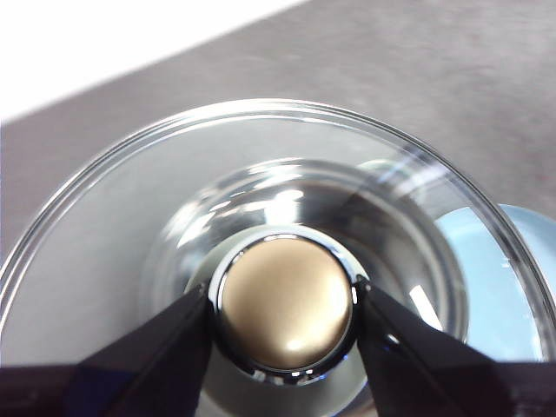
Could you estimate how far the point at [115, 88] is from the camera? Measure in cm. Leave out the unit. 65.1
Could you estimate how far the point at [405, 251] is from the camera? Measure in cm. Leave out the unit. 17.8
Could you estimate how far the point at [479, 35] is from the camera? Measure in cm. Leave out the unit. 69.9
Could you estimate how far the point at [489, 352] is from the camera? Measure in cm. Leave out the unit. 36.9
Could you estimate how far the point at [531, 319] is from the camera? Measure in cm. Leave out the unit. 15.9
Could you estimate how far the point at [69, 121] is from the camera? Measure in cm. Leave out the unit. 61.2
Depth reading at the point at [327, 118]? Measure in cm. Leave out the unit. 18.5
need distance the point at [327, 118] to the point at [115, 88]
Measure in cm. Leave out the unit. 57.4
